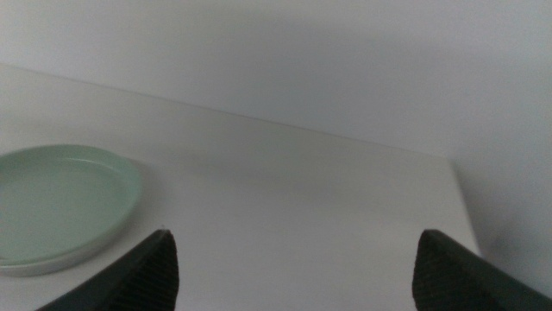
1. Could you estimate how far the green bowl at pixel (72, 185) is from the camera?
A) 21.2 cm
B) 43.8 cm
B)
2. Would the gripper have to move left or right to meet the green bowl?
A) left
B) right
A)
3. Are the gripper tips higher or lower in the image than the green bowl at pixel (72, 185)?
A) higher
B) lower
B)
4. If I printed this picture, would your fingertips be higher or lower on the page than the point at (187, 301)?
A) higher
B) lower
A)
